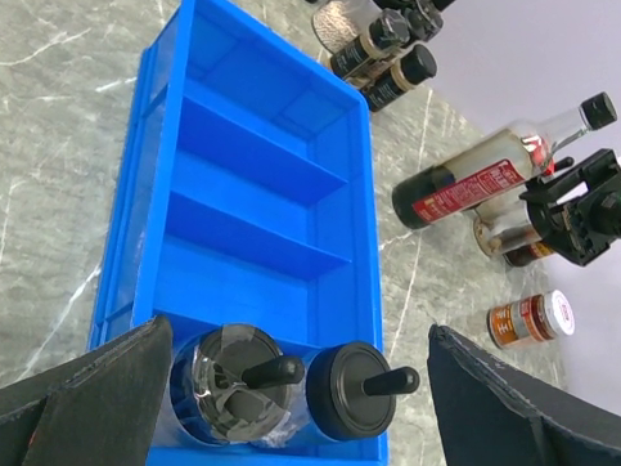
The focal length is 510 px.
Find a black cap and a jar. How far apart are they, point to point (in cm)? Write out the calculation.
Black cap: pixel (598, 110), depth ~ 47.9 cm
Jar: pixel (539, 318), depth ~ 64.4 cm
Gap across the image ~ 21.5 cm
Depth gap = 64.4 - 47.9 = 16.5 cm
Distance = sqrt(gap across the image**2 + depth gap**2) = sqrt(21.5**2 + 16.5**2) = 27.1 cm
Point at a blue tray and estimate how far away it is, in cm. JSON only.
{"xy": [244, 222], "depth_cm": 37.0}
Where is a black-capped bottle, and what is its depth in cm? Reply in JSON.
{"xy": [415, 67], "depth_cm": 57.1}
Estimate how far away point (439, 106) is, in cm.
81.4
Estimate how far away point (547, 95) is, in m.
0.82
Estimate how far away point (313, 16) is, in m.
0.64
